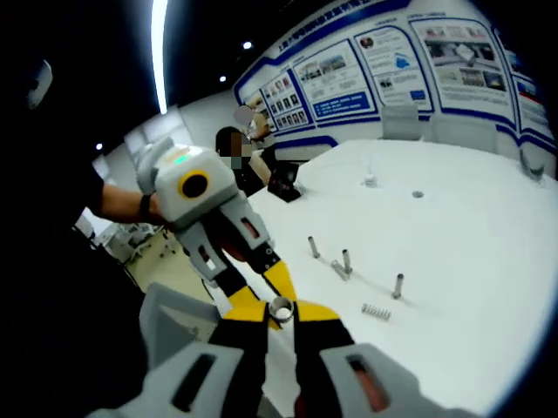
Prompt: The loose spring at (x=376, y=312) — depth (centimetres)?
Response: Around 24.0 centimetres.

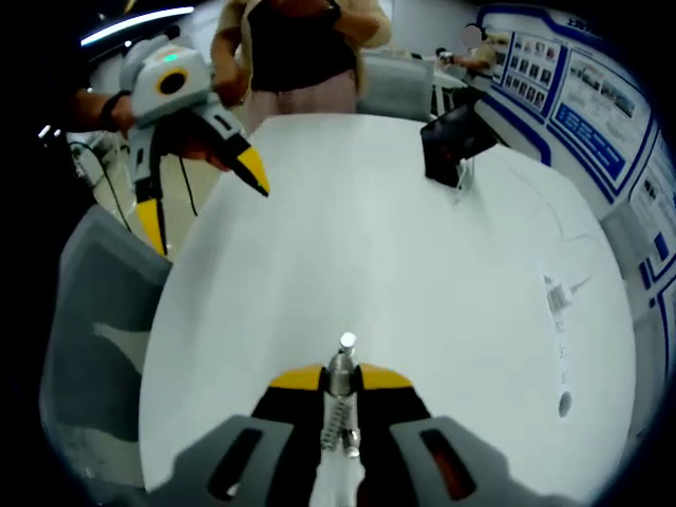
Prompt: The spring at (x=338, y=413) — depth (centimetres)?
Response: Around 17.5 centimetres.

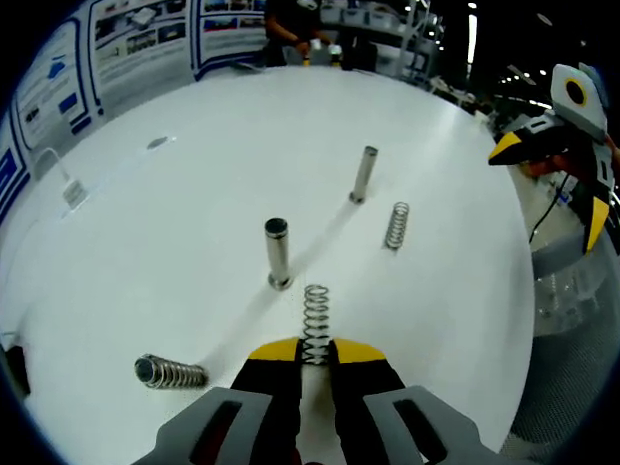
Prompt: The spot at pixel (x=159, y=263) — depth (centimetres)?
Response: Around 14.1 centimetres.

